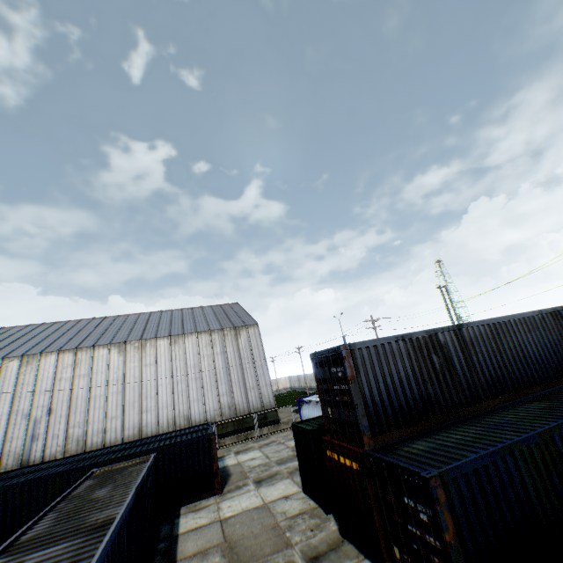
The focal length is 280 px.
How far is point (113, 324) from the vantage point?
3625 centimetres

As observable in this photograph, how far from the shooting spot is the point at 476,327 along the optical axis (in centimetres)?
1090

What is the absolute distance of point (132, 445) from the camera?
16.8m

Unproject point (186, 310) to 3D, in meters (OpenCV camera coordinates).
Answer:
(-14.21, 4.39, 41.91)

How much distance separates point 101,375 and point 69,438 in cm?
549

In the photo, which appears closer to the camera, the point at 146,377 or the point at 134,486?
the point at 134,486

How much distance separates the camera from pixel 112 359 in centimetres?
2844

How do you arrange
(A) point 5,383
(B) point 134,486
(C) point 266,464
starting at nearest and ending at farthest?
(B) point 134,486 → (C) point 266,464 → (A) point 5,383

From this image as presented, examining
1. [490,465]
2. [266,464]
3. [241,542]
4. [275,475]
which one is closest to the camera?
[490,465]

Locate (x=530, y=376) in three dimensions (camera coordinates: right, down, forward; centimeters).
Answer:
(963, 365, 1087)

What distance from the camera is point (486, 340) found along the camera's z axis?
1079cm

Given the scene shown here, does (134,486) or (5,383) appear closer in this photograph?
(134,486)

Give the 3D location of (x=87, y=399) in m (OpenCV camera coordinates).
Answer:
(-17.99, 10.97, 26.11)

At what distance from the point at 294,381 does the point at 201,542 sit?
2561 inches

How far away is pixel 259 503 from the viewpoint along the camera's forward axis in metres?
13.0

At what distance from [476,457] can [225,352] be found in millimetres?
27796

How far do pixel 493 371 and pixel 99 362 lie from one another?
104 feet

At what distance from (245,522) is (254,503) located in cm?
158

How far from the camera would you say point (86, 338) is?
102 ft

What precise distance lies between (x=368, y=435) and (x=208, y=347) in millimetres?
25760

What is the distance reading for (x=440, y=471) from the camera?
19.2ft

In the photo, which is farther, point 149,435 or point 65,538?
point 149,435

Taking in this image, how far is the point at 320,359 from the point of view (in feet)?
34.3
